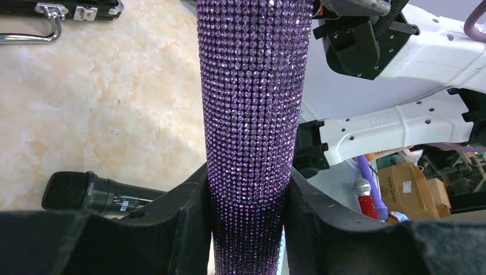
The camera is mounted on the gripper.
(1) How big is the gap between the gripper tips and the black microphone at (76, 191)?
Solution: 199 millimetres.
(2) The gripper tips — how far from the glittery purple microphone at (254, 31)?
Solution: 92 millimetres.
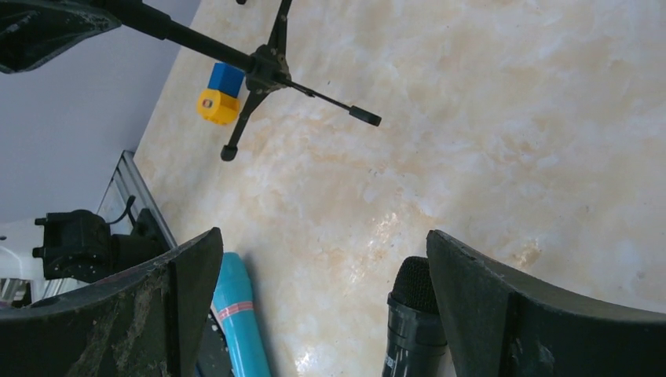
(3) How big is the gap between the gripper tips and the light blue microphone?
Solution: 251 millimetres.
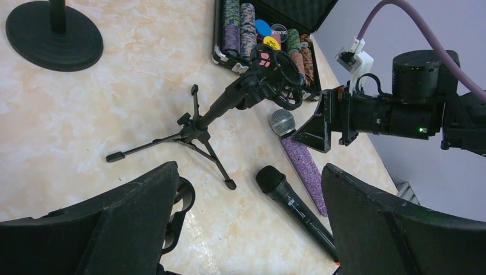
(4) How big is the gap between the gripper tips and the black microphone at (275, 187)?
Solution: 288 millimetres.
